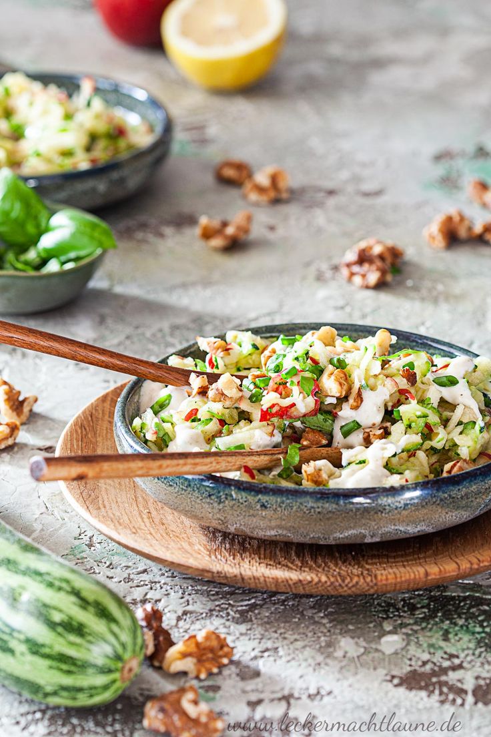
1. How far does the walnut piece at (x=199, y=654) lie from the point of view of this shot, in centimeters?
It's 61.4 cm away.
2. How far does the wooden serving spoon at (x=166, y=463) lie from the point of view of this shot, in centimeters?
It's 61.0 cm away.
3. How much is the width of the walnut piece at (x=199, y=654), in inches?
Just about 0.7 in.
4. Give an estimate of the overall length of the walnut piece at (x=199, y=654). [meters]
I'd put the walnut piece at (x=199, y=654) at 0.029 m.
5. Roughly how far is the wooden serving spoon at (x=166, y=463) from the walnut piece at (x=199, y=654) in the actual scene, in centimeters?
Roughly 8.3 cm.
